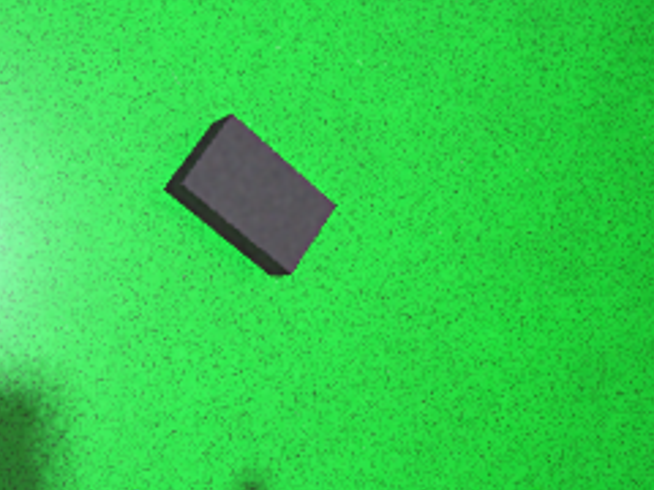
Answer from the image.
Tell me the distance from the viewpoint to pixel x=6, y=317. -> 44.4 centimeters
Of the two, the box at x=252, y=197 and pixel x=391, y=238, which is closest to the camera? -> the box at x=252, y=197
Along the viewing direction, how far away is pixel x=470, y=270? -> 59.1 centimeters
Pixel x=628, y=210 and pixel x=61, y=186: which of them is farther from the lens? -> pixel x=628, y=210
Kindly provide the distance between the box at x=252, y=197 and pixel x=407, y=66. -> 16.1 centimeters
